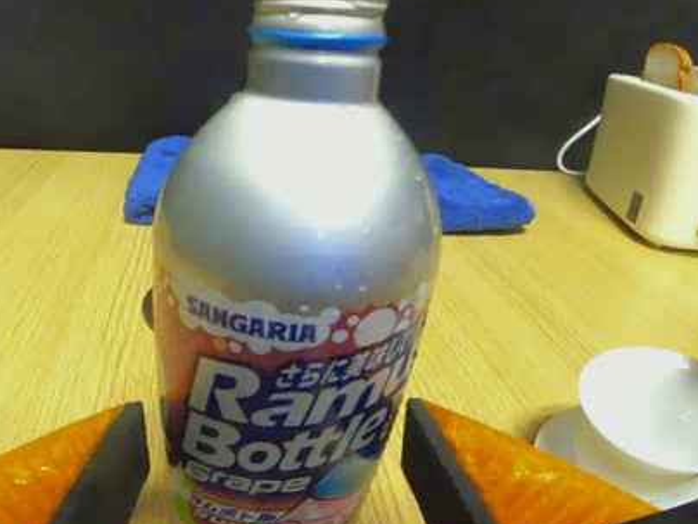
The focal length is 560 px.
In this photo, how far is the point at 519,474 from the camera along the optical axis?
117mm

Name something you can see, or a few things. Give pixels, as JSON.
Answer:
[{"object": "silver water bottle", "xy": [289, 296]}, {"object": "white teacup", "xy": [657, 412]}]

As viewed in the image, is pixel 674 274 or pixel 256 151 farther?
pixel 674 274

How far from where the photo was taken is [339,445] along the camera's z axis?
0.387 ft

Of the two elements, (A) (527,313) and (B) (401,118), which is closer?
(A) (527,313)

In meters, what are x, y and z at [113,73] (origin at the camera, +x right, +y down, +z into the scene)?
(-0.228, -0.205, 0.472)

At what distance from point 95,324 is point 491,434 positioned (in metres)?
0.220

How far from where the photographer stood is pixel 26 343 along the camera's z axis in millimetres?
245

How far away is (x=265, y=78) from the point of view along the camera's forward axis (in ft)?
0.304

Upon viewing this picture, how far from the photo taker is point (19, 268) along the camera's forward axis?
1.010ft

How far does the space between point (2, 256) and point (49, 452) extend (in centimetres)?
26.4

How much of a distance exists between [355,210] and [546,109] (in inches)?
23.29

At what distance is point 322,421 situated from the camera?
110 mm

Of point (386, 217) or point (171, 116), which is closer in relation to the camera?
point (386, 217)

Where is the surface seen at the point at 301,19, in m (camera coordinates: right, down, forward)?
(-0.007, -0.046, 0.085)

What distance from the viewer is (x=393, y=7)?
48.9 cm

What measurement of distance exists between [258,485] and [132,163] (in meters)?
0.464

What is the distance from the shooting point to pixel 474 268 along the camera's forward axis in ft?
1.286
